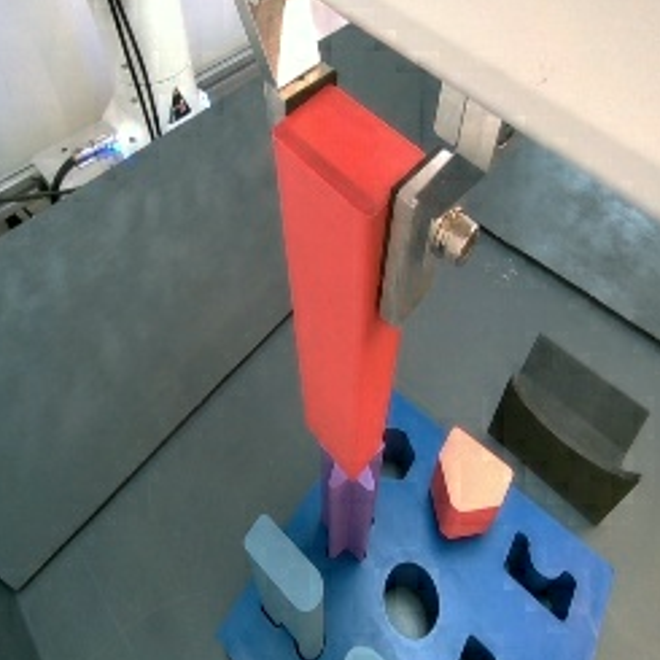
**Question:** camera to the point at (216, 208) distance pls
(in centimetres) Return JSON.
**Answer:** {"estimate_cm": 48.6}

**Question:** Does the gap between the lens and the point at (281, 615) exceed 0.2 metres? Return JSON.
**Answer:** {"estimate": true}

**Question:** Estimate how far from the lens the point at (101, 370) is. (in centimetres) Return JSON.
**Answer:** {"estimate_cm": 41.4}

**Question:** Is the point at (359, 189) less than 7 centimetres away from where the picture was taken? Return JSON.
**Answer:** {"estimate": false}

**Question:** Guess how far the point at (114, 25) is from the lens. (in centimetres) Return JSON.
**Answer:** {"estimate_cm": 50.4}

